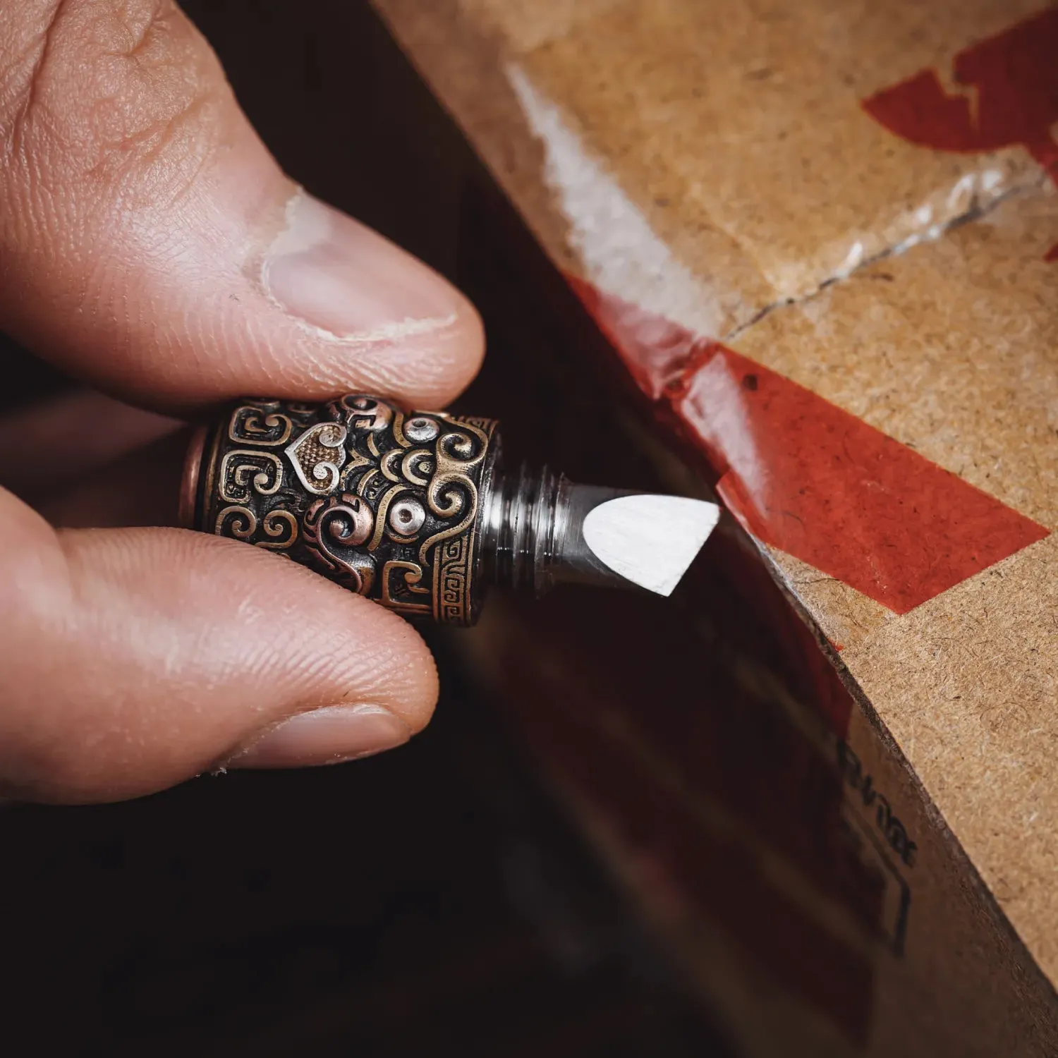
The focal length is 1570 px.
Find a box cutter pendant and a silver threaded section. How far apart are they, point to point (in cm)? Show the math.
Box cutter pendant: at (422, 508), depth ~ 11.5 cm
Silver threaded section: at (524, 528), depth ~ 11.7 cm
Difference in the image plane ~ 0.8 cm
Depth difference = 11.7 - 11.5 = 0.2 cm
Total distance = sqrt(difference in the image plane**2 + depth difference**2) = sqrt(0.8**2 + 0.2**2) = 0.8 cm
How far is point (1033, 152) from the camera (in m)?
0.126
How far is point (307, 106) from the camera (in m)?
0.157
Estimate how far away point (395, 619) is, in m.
0.119
